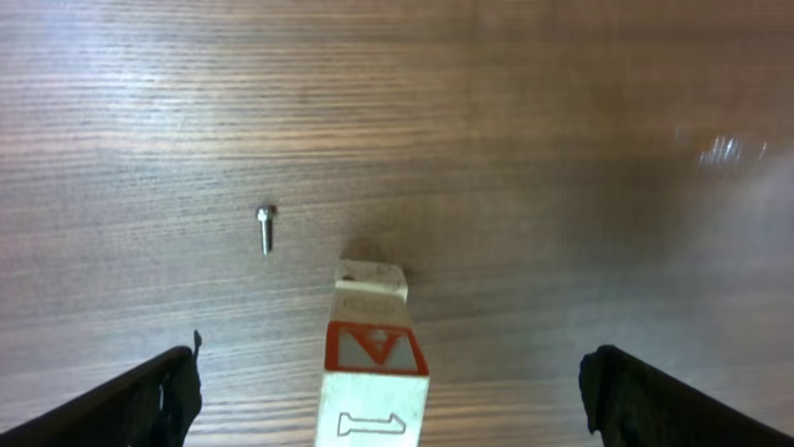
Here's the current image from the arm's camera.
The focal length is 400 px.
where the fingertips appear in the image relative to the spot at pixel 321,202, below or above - below
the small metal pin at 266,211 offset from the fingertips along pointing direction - 0.094 m
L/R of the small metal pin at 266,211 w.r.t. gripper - left
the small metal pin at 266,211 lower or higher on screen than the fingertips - higher
